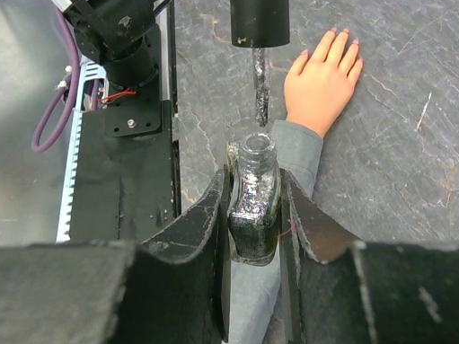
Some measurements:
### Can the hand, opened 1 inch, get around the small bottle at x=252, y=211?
yes

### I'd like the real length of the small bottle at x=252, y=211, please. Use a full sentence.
The object referred to as the small bottle at x=252, y=211 is roughly 2 inches long.

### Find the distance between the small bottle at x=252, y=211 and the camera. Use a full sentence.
Looking through the camera, the small bottle at x=252, y=211 is about 4 inches away.

